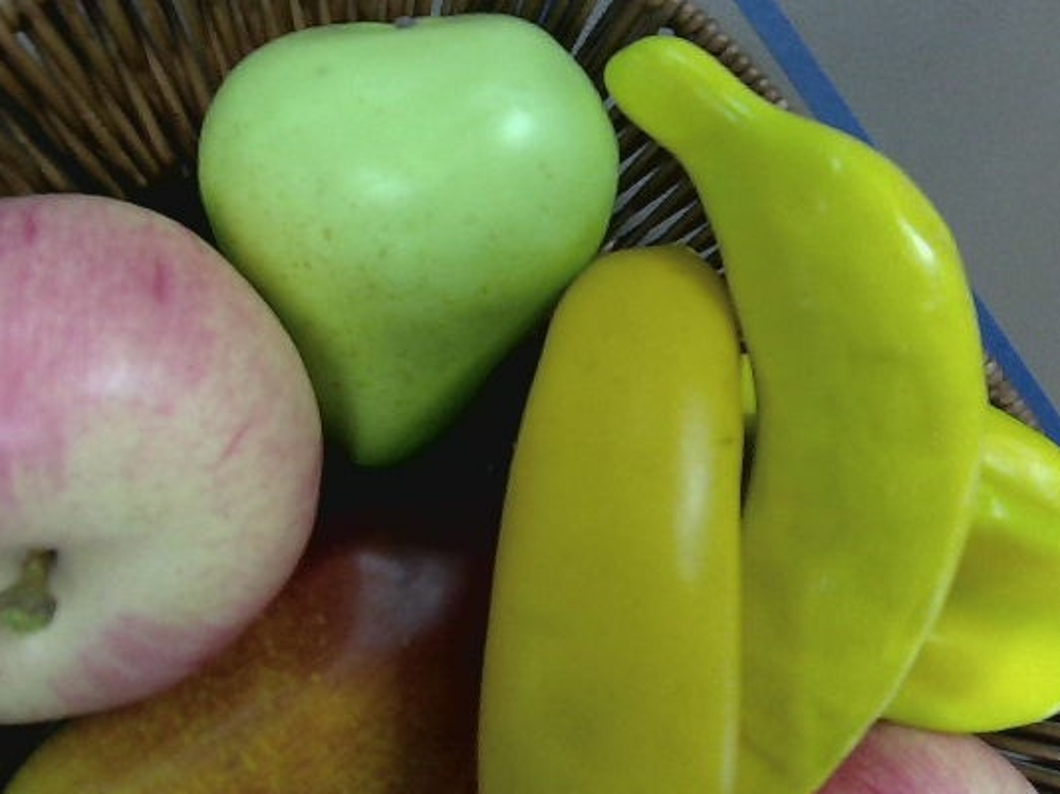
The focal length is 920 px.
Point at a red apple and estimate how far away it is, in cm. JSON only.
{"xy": [80, 425], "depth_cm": 12.0}
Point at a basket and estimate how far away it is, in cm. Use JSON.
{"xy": [66, 78], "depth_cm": 17.4}
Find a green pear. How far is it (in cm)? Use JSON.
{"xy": [405, 177], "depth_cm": 15.1}
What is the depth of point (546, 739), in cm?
12.8
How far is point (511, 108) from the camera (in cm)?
15.3
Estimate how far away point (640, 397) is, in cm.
13.7
